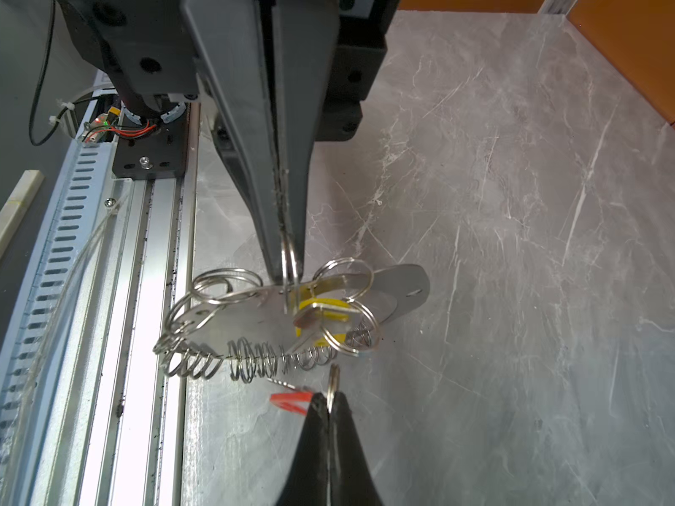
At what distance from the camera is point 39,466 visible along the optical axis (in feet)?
0.624

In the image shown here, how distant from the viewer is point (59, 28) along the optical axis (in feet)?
1.254

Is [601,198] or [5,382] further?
[601,198]

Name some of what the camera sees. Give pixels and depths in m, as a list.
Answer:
- red key (289, 401): 0.226 m

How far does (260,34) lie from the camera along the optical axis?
80mm

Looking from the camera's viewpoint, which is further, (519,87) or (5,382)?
(519,87)

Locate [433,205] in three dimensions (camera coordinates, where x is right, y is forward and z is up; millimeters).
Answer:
(110, 328, 52)

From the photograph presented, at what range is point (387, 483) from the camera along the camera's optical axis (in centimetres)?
21.2

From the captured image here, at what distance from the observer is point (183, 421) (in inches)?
8.42

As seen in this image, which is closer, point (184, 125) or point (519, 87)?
point (184, 125)

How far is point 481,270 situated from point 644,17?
0.588 m

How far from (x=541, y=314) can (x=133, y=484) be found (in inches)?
14.26

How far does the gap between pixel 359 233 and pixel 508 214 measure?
18.2cm

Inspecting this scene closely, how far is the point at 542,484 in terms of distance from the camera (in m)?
0.225

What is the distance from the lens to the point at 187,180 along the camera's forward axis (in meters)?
0.304

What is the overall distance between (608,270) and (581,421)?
0.162 meters

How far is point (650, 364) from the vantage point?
27.9 centimetres

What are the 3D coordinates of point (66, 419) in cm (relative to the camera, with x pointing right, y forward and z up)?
(-19.6, 20.3, -11.3)
